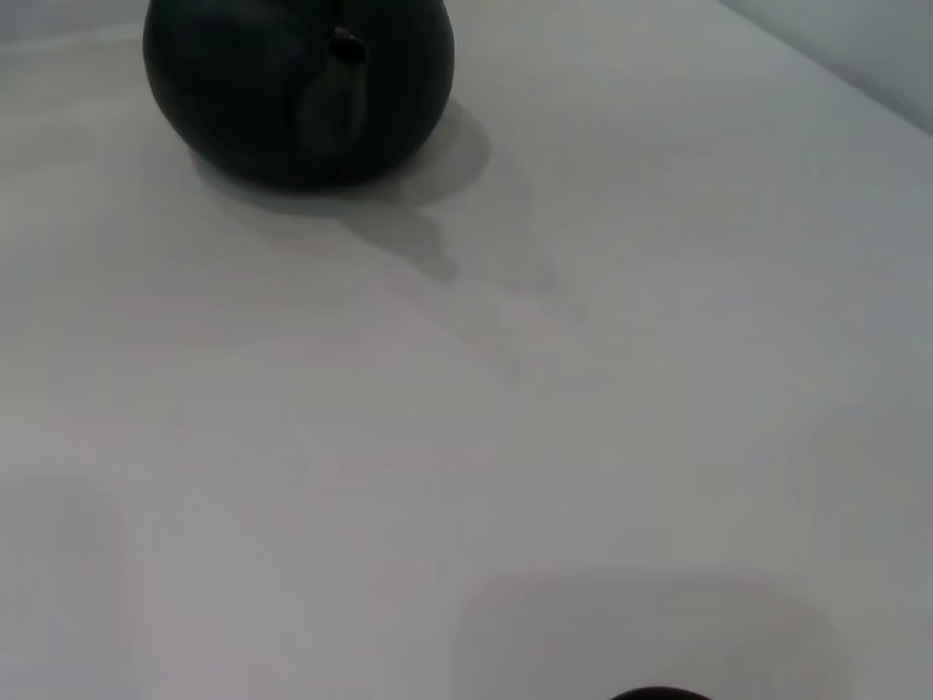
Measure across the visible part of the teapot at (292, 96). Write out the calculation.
Real span ≈ 12.2 cm
Edges: (155, 96), (448, 96)
Span in pixels = 448 - 155 = 293 px
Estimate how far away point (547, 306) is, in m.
0.342
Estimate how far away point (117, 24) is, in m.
0.514
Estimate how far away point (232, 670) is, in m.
0.227
